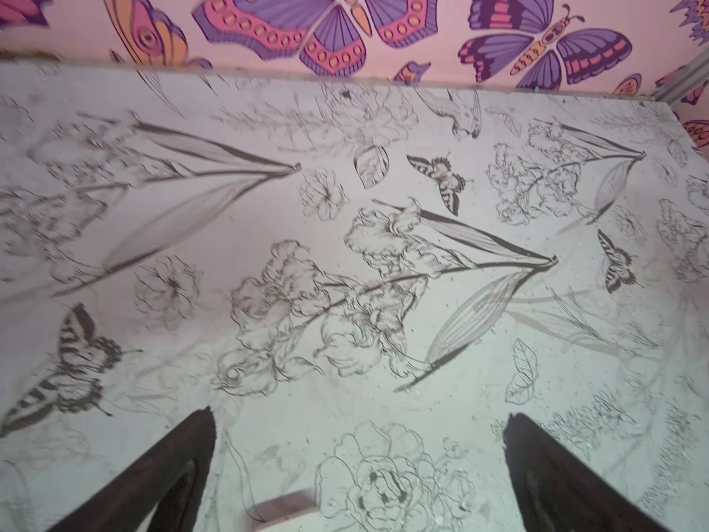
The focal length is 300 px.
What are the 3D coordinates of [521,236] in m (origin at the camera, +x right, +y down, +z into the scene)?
(0.217, -0.036, 0.385)

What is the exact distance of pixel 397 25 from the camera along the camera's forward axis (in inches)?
15.55

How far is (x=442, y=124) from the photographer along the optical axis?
0.426 metres

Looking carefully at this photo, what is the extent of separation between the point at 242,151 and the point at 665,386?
0.556 metres

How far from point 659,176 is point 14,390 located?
0.850m

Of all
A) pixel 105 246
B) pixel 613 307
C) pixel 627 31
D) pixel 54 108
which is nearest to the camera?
pixel 105 246

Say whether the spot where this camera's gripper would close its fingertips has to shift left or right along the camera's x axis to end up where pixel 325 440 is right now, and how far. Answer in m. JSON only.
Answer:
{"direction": "left", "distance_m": 0.024}

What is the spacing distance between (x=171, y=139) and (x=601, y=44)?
679mm

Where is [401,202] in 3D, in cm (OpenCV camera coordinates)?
(5.6, -7.2, 36.1)

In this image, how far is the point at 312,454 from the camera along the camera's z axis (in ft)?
0.817

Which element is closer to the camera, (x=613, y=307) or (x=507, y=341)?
(x=507, y=341)

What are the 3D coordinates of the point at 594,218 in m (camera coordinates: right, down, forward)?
(0.349, -0.064, 0.429)

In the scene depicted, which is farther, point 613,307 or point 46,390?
point 613,307

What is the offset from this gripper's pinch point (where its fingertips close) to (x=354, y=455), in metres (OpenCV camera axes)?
(0.000, 0.100, 0.161)

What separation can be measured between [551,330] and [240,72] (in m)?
0.485

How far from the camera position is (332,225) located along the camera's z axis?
0.328 metres

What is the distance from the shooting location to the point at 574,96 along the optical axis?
53.5 centimetres

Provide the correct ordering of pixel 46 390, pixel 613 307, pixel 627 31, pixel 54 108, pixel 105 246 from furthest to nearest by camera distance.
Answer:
pixel 627 31
pixel 613 307
pixel 54 108
pixel 105 246
pixel 46 390

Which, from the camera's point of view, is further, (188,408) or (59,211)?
(59,211)

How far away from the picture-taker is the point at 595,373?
0.337m

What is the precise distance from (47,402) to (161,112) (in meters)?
0.275

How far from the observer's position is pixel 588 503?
0.204ft

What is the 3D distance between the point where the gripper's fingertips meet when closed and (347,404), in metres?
0.186

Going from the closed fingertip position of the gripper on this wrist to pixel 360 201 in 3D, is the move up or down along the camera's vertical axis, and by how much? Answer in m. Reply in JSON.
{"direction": "up", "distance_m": 0.120}

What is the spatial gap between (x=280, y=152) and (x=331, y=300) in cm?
17.4

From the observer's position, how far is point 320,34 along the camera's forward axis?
384 mm

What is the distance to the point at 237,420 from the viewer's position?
246mm
